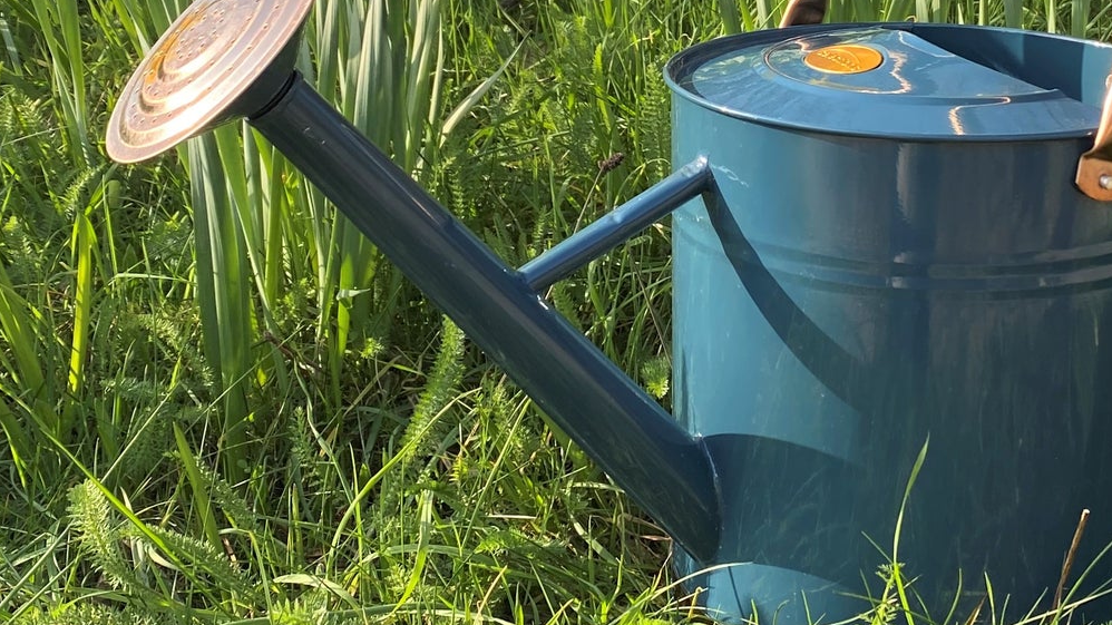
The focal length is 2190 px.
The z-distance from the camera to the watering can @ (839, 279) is 33.2 inches.
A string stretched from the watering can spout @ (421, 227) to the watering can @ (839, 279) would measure 6.3 inches.
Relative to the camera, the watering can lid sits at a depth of 34.0 inches.
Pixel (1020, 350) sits 33.3 inches from the camera.
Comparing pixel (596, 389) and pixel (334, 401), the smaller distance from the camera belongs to pixel (596, 389).
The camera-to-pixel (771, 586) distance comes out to 35.1 inches.
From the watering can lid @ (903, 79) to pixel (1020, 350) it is 4.5 inches.
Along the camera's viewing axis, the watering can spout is 32.3 inches out.
